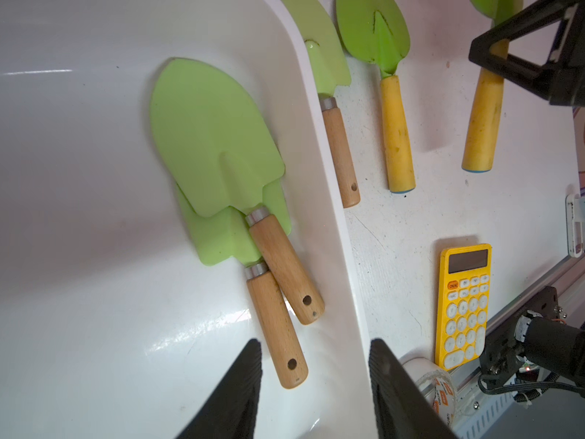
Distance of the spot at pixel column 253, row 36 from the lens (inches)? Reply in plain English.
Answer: The z-distance from the camera to the spot at pixel column 253, row 36 is 6.1in.
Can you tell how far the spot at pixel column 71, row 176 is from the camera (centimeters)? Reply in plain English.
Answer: The distance from the camera to the spot at pixel column 71, row 176 is 15.6cm.
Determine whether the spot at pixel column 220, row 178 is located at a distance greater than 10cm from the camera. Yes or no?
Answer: yes
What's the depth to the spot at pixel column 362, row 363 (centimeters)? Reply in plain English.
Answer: The spot at pixel column 362, row 363 sits 16.1cm from the camera.
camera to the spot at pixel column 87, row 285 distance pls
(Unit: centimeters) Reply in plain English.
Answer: The depth of the spot at pixel column 87, row 285 is 16.2cm.
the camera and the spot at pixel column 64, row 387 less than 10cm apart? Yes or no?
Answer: no
